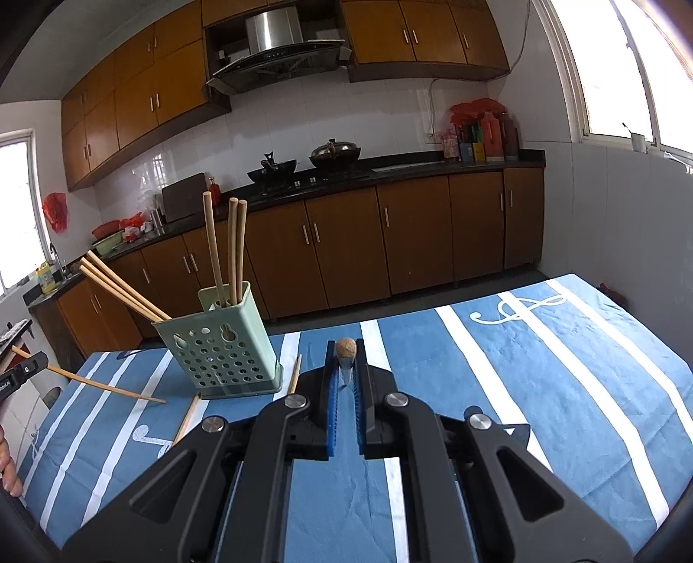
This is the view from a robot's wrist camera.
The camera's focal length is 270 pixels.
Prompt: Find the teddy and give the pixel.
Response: Can't see any teddy

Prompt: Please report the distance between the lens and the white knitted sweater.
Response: Not visible

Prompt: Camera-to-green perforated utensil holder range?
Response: 28.2 cm

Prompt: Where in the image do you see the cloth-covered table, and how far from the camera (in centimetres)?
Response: 542,368, 26.4 cm

